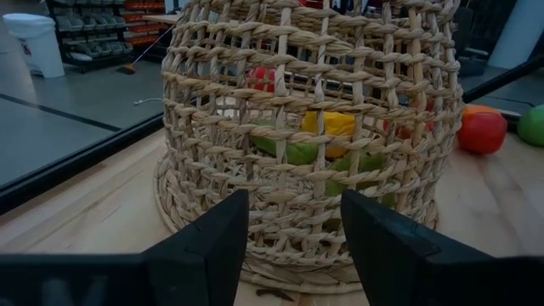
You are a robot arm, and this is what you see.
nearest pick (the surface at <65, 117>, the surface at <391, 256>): the surface at <391, 256>
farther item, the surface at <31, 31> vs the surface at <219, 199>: the surface at <31, 31>
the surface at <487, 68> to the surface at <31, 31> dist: 18.4 feet
